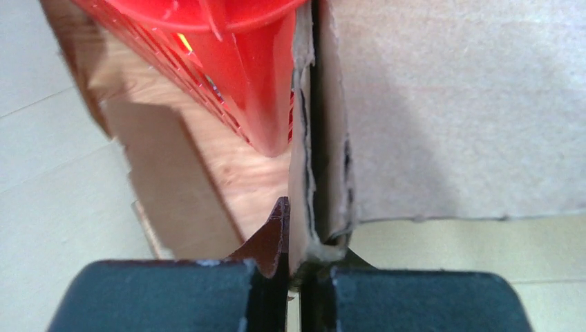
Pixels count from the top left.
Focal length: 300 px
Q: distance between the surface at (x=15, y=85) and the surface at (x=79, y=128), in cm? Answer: Best guess: 7.7 centimeters.
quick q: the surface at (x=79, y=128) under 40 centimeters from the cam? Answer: yes
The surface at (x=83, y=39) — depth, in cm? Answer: It's about 28.7 centimeters away.
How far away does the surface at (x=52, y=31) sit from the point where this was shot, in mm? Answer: That's 288 millimeters.
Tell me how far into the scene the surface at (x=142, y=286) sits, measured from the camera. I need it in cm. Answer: The surface at (x=142, y=286) sits about 3.1 centimeters away.
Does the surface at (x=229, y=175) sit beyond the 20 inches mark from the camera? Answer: no
